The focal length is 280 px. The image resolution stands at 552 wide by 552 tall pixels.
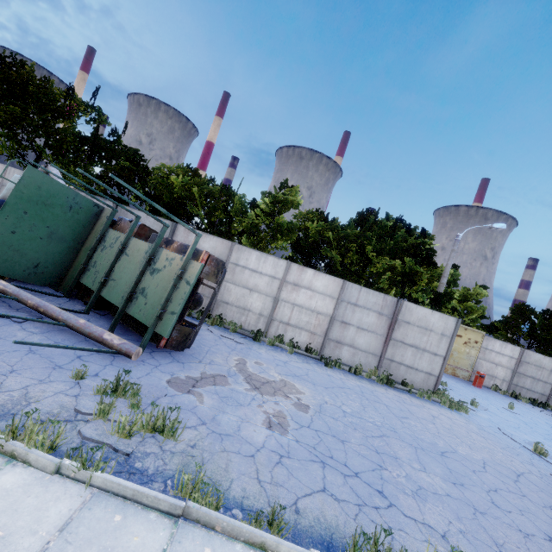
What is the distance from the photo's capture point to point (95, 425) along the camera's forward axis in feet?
13.1

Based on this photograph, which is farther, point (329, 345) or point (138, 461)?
point (329, 345)

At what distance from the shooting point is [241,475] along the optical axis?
159 inches

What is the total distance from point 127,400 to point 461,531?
5925 millimetres

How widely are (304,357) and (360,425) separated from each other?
16.0 ft

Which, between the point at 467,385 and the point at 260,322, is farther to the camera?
the point at 467,385

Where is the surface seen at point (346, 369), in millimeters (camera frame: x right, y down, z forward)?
(3040, 4048, 11938)

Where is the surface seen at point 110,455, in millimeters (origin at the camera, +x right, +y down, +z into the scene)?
(-2167, 2359, 3621)

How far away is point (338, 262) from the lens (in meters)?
15.6

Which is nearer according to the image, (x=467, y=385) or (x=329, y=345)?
(x=329, y=345)

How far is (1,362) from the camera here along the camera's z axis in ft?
15.5

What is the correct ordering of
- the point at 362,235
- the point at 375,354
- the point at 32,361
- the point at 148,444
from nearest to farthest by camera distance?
the point at 148,444 → the point at 32,361 → the point at 375,354 → the point at 362,235

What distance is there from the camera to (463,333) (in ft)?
69.4

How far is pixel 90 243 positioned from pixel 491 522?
12.6 m

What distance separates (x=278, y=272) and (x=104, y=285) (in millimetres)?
6955

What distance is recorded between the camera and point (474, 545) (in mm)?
4238

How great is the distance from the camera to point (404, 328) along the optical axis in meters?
12.8

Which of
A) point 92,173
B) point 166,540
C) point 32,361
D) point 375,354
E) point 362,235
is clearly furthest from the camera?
point 92,173

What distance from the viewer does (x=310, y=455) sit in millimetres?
5074

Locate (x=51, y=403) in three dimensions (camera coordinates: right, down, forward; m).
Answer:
(-3.41, 1.93, 4.19)

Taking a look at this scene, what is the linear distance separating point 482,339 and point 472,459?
17350 mm

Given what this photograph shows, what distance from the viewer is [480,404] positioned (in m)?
14.5

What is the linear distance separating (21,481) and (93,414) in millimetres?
1169
